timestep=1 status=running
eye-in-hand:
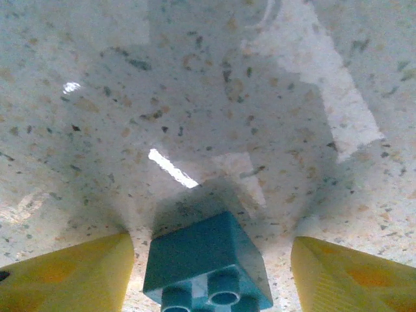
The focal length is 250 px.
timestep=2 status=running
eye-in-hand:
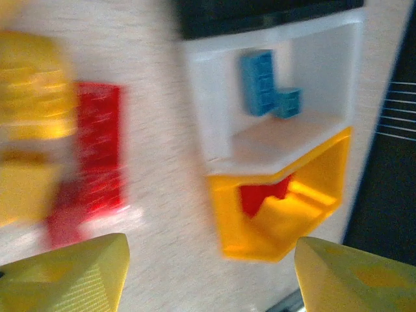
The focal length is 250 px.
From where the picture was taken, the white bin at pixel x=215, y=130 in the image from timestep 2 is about 9 in away.
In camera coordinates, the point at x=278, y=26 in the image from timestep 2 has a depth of 7 in.
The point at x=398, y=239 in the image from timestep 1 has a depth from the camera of 4 in.
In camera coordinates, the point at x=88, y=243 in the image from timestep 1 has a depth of 3 in.
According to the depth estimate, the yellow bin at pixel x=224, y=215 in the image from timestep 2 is 11 in from the camera.
